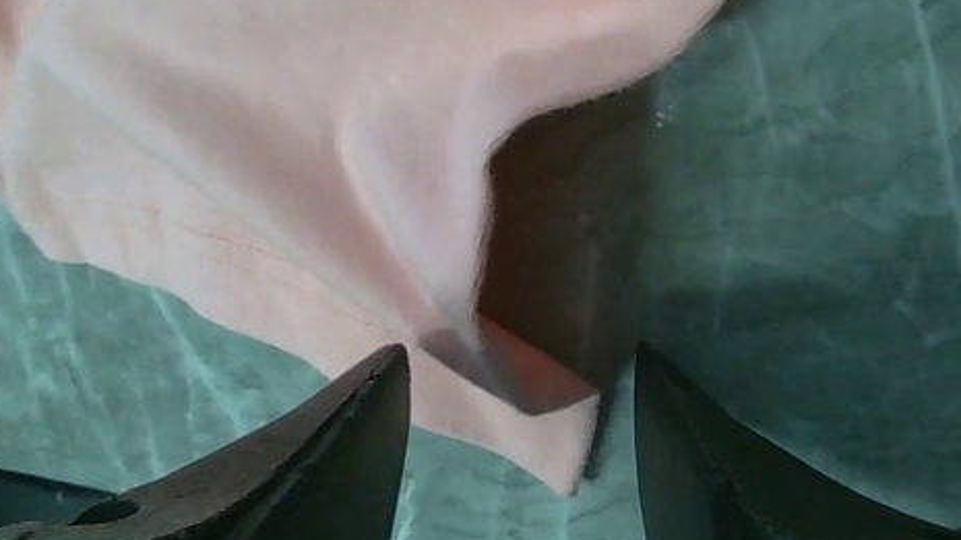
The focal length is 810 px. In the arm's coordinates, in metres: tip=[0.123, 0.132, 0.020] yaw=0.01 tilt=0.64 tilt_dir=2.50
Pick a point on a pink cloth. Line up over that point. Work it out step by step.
Pink cloth: at (249, 13)
Going straight down, the gripper lands at: (557, 331)
Gap right in the image ~ -0.066 m
Gap up in the image ~ 0.056 m
Image right, in the arm's axes = (cos(yaw), sin(yaw)) = (cos(0.01), sin(0.01)) = (1.000, 0.010)
Image up, in the arm's axes = (-sin(yaw), cos(yaw)) = (-0.010, 1.000)
Move = gap right * image right + gap up * image up = -0.066 * (1.000, 0.010) + 0.056 * (-0.010, 1.000) = (-0.067, 0.055) m
Target = tip + move = (0.123, 0.132) + (-0.067, 0.055) = (0.056, 0.187) m
Length of the move = sqrt((-0.067)**2 + 0.055**2) = 0.087 m
Already lined up (within 0.02 m)? 0.087 >= 0.02, so no
